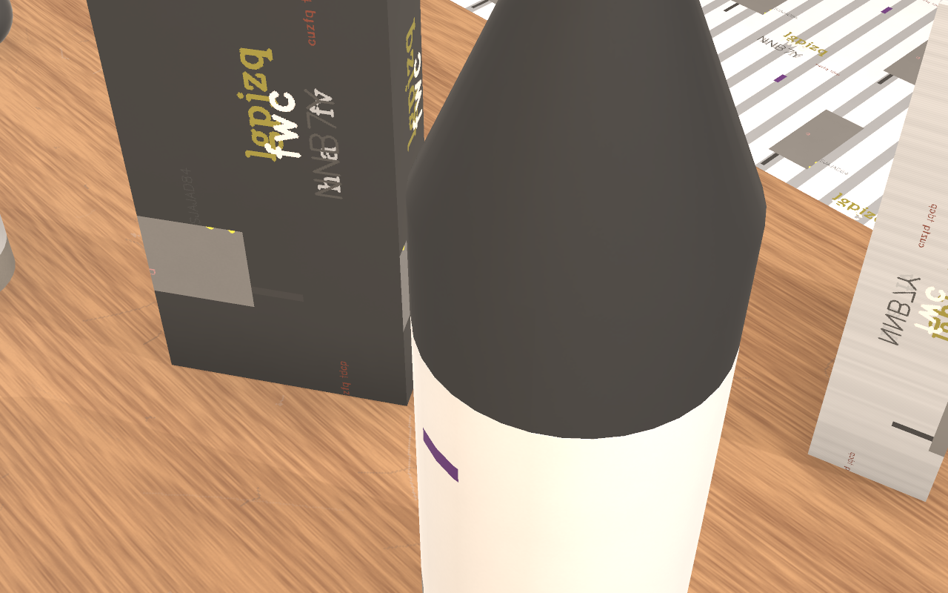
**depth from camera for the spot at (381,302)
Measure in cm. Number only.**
43.2

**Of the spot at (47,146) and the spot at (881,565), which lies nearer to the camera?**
spot at (881,565)

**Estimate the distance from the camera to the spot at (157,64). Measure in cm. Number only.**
38.4

